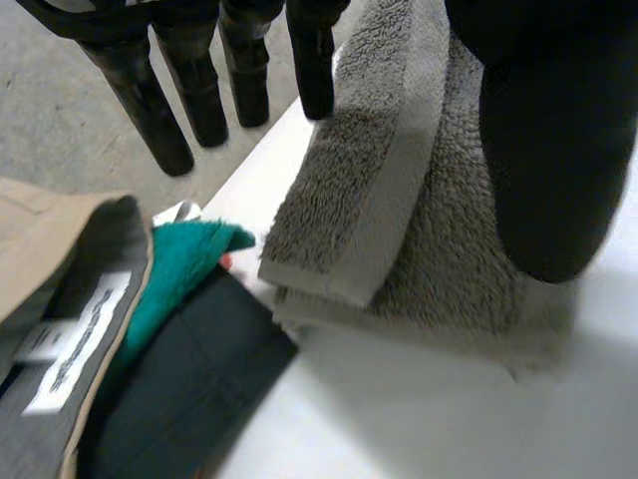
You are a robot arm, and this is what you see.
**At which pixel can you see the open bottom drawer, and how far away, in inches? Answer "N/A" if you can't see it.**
N/A

**Is a teal cloth visible? Answer yes or no.**
yes

